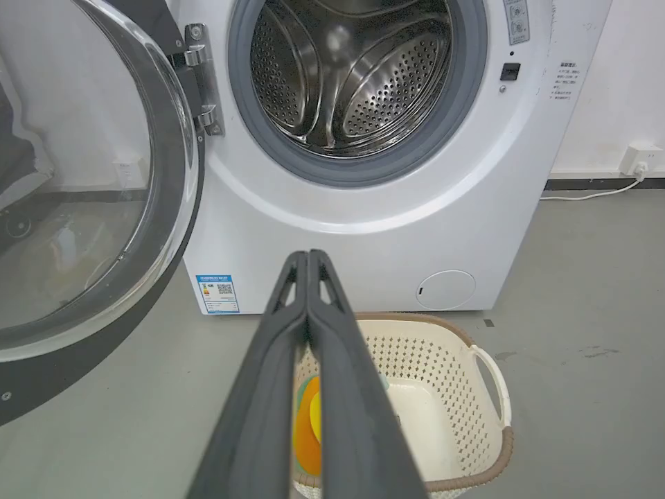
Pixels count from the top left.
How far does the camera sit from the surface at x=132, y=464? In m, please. Maybe 0.505 meters.
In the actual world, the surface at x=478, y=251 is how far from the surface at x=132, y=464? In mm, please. I'd say 665 millimeters.
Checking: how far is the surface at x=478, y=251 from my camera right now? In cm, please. Depth: 60.9 centimeters.
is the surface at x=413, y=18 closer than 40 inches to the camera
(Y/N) Y
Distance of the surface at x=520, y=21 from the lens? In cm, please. I'd say 40.6 centimeters.
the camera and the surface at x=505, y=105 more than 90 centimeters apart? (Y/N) N
